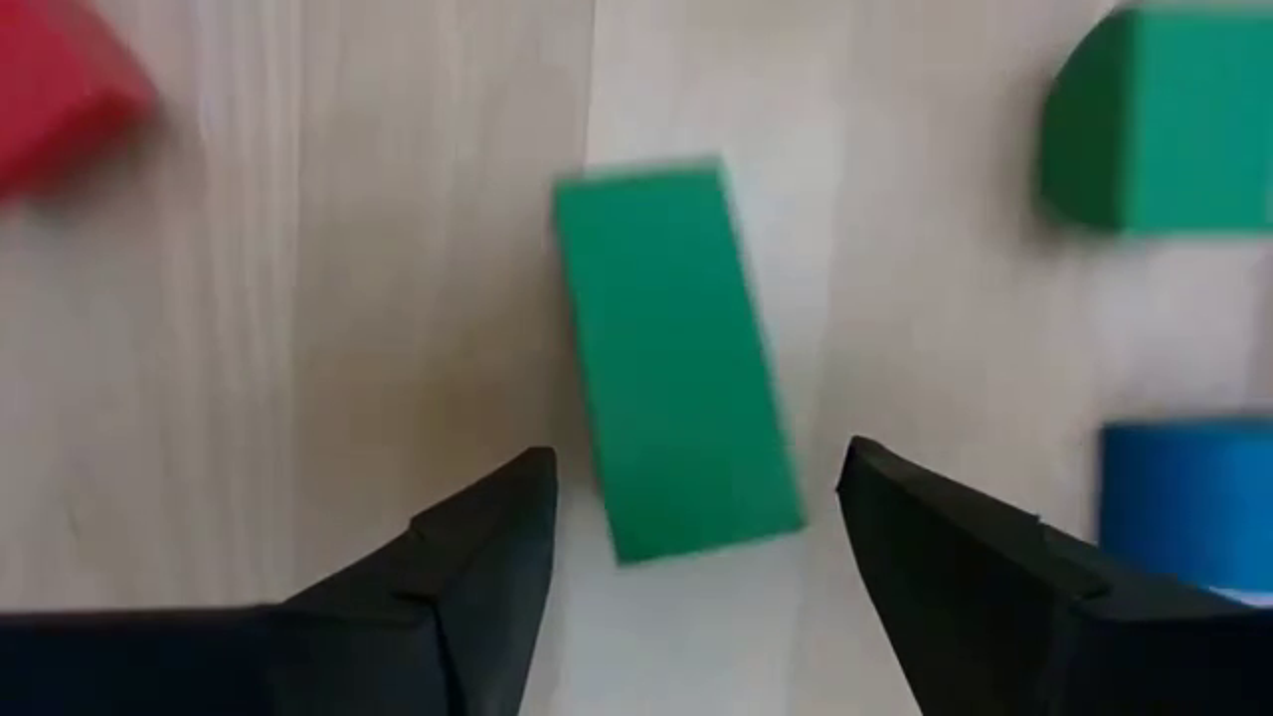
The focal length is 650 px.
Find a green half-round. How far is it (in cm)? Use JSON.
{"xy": [1154, 140], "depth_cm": 10.6}
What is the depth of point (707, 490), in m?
0.097
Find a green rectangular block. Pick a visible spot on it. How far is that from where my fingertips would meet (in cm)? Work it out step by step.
Where the fingertips would meet: at (705, 471), depth ~ 10.9 cm
Green rectangular block: at (677, 358), depth ~ 10.0 cm
Ahead = object depth - fingertip depth = 10.0 - 10.9 = -0.9 cm
Right of the fingertips ~ -0.5 cm
Down from the fingertips ~ -1.9 cm
Total distance = sqrt(ahead**2 + right**2 + down**2) = sqrt((-0.9)**2 + (-0.5)**2 + (-1.9)**2) = 2.2 cm
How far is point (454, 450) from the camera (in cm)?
11.6
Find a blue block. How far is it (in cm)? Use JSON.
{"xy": [1194, 498], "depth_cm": 12.0}
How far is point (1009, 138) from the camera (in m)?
0.124
